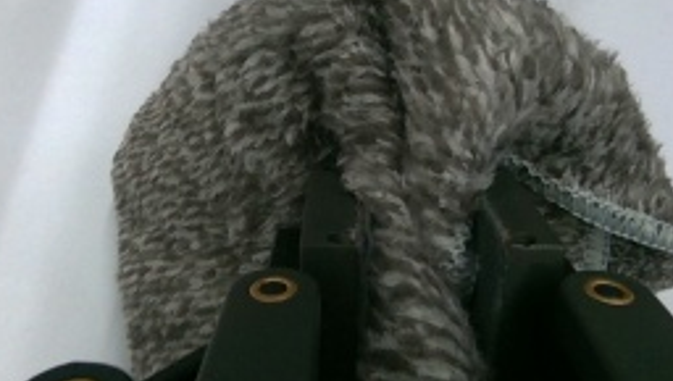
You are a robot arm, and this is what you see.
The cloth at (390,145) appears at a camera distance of 8.4 cm.
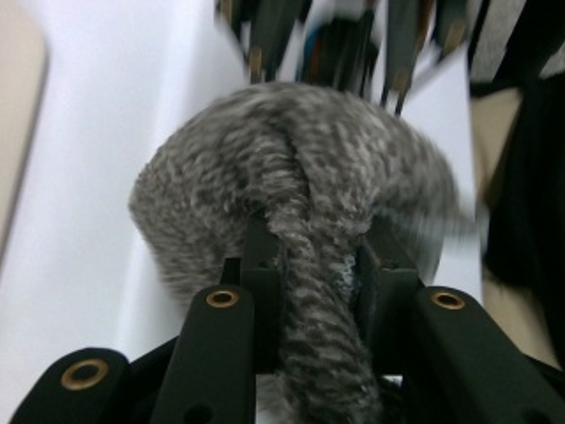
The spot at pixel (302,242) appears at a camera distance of 8.1 cm.
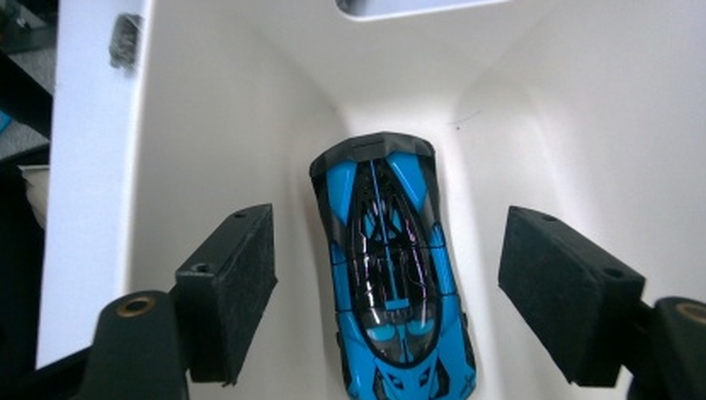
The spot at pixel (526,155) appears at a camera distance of 23.0 cm.
